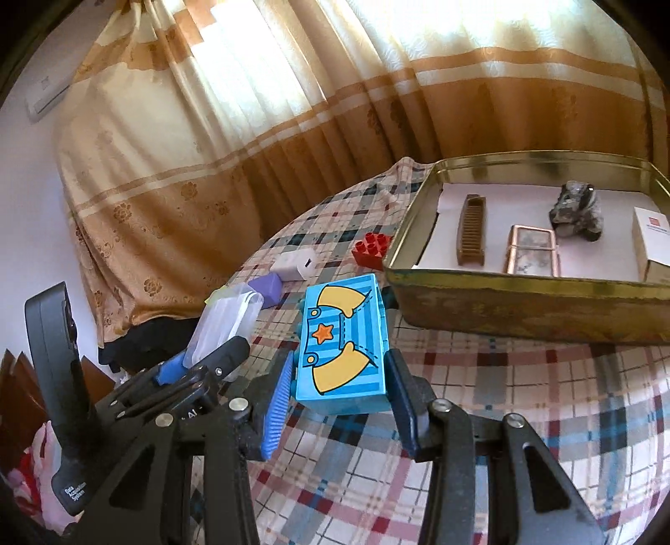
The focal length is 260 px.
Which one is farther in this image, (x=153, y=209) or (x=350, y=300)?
(x=153, y=209)

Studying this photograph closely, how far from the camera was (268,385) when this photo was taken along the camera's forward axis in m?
0.09

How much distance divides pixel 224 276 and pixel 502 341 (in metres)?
1.17

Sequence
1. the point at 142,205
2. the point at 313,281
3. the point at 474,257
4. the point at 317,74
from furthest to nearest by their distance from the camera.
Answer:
the point at 142,205
the point at 317,74
the point at 313,281
the point at 474,257

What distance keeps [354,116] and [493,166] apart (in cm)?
49.1

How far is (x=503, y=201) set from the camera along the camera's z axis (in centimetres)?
21.8

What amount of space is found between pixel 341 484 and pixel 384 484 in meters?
0.03

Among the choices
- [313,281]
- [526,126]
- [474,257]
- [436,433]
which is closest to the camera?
[436,433]

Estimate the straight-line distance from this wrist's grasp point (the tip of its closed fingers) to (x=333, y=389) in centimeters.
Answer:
3.3

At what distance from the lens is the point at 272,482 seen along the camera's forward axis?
127mm

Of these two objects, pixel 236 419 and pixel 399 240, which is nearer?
pixel 236 419

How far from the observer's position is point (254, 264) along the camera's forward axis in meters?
0.35

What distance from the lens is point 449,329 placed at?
16.2cm

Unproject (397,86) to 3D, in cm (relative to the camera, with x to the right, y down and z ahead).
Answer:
(14.1, -47.9, 45.9)

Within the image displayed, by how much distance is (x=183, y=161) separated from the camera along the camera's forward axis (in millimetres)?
889

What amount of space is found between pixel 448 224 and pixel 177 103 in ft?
4.36

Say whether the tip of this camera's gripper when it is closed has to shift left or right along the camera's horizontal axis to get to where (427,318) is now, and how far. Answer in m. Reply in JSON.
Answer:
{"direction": "right", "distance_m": 0.059}

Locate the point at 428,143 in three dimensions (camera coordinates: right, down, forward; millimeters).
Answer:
(223, -359, 535)

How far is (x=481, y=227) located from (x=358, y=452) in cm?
19.4

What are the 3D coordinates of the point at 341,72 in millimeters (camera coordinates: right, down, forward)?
(9, -547, 481)

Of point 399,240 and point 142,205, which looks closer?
point 399,240

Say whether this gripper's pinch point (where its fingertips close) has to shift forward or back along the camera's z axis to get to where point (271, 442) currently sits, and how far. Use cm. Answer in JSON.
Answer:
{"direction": "back", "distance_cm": 6.0}

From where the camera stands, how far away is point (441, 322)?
16.1cm

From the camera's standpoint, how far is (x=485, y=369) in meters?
0.13

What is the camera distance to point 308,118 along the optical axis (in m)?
0.71

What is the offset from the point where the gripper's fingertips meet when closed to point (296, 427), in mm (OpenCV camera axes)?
(-30, 59, 28)

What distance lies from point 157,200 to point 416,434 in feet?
3.73
